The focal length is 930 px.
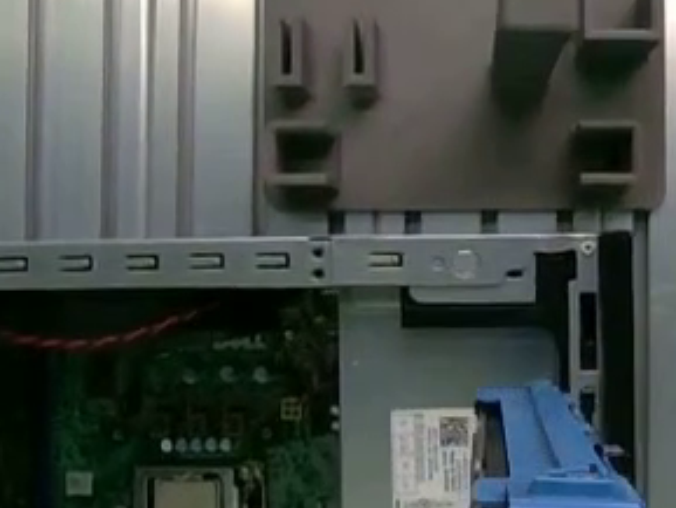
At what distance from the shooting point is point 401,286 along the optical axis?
0.319 metres

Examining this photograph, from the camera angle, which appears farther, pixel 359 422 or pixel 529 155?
pixel 529 155

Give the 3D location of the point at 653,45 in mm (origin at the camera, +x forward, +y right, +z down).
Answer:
(435, 154, -102)

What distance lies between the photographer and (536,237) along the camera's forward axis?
306 millimetres

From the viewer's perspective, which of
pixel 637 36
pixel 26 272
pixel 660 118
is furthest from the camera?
pixel 660 118

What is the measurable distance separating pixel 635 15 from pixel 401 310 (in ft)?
0.766

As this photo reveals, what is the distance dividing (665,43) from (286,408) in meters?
0.270

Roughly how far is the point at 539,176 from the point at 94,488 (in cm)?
27.2

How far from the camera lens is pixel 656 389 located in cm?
46.2

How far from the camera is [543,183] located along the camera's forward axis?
467 millimetres

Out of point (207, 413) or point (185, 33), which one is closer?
point (207, 413)

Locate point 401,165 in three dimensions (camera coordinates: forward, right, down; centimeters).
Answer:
(47.7, 3.3, -4.5)

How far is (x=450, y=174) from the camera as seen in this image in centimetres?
47.3

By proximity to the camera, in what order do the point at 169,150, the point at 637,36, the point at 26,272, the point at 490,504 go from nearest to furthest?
the point at 490,504 < the point at 26,272 < the point at 637,36 < the point at 169,150

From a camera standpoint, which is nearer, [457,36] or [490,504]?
[490,504]

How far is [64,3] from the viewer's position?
513mm

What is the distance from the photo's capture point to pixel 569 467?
14.0 cm

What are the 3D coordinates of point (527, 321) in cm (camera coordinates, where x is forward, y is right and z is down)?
(31.8, 6.6, 2.4)

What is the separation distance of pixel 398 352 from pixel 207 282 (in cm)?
6.9

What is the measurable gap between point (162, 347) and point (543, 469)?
1.187ft

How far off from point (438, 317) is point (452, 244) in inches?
1.10

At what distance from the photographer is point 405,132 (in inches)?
18.77

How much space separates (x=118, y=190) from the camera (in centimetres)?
50.7
